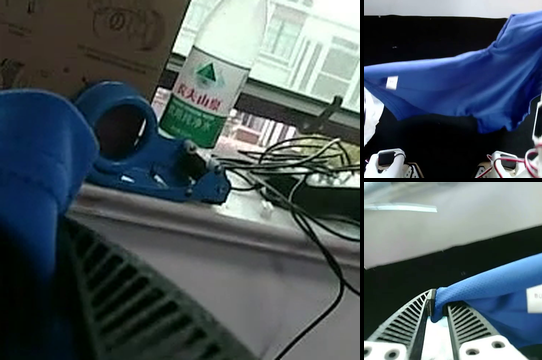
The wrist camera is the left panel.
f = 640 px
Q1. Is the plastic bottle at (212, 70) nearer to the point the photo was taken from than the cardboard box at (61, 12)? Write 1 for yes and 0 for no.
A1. 0

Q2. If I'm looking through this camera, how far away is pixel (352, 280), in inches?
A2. 28.4 inches

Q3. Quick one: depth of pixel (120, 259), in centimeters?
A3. 11.7 centimeters

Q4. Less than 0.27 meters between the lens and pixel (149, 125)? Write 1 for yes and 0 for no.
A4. 0

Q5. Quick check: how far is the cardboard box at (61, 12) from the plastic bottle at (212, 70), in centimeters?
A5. 18.6 centimeters

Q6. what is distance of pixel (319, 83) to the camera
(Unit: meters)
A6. 1.170 meters

